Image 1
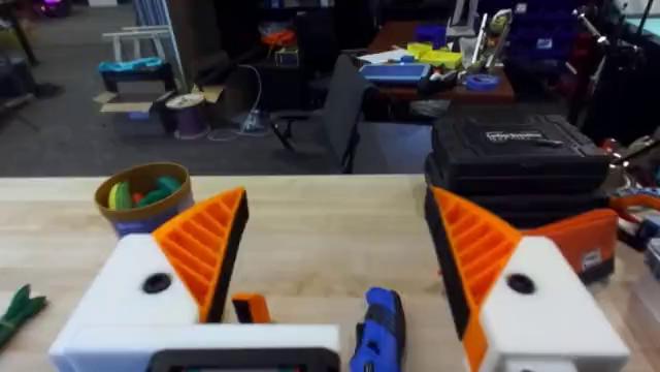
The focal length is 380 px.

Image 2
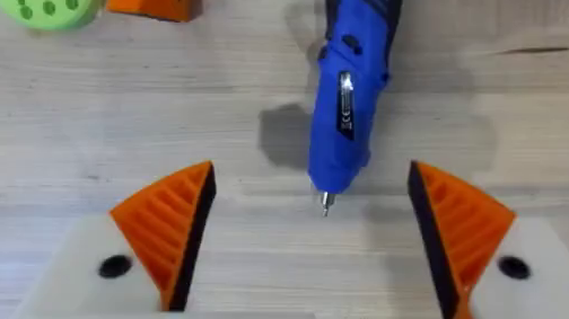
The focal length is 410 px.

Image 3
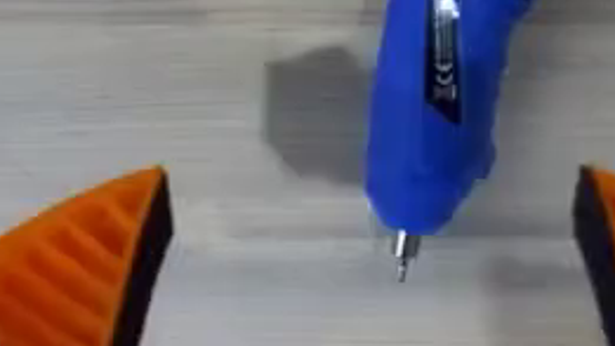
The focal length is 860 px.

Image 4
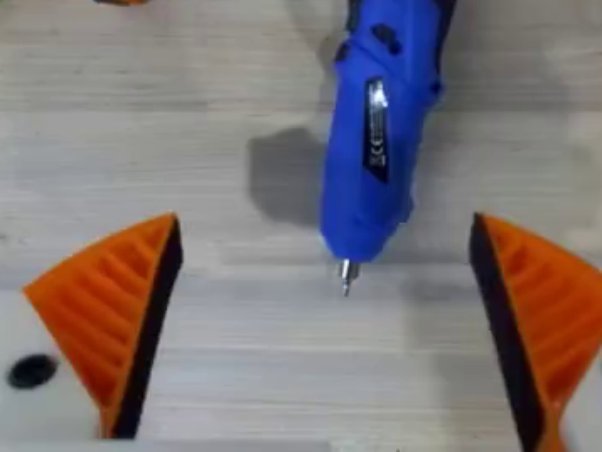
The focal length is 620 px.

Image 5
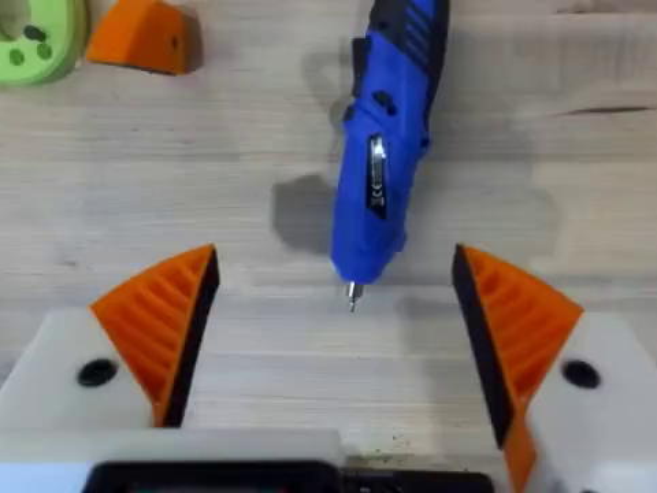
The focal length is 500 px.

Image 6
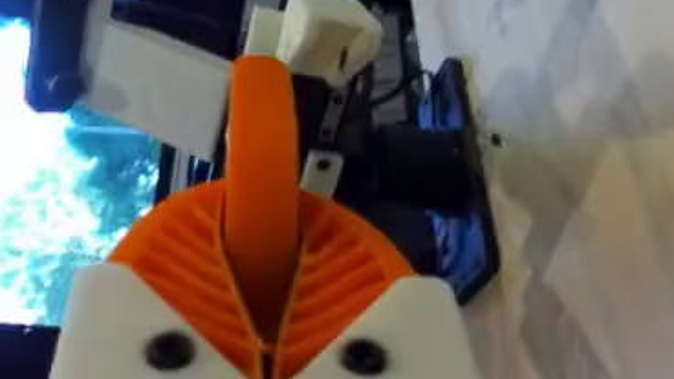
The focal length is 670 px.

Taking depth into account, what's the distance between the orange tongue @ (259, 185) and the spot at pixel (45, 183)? ~2.8 m
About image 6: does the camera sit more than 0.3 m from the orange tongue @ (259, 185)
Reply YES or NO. NO
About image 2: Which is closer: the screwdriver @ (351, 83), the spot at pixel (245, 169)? the screwdriver @ (351, 83)
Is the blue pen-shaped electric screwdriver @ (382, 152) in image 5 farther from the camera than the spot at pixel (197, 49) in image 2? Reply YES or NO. NO
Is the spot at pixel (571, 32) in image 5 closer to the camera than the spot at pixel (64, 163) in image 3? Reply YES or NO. YES
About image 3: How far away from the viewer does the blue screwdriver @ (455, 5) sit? ~0.3 m
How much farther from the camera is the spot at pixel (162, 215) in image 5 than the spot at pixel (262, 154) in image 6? 0.2 m
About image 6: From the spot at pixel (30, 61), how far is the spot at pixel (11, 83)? ~2.9 m
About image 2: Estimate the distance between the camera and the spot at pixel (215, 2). ~0.3 m
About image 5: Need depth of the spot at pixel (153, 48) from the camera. ~0.3 m
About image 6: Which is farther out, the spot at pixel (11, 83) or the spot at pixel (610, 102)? the spot at pixel (11, 83)
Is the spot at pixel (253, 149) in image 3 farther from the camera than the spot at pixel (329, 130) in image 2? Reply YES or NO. YES
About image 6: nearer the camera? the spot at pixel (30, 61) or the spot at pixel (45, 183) the spot at pixel (30, 61)
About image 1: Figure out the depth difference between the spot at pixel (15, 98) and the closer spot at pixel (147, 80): ~0.8 m
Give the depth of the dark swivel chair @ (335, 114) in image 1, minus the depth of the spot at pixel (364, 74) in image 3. 1.2 m
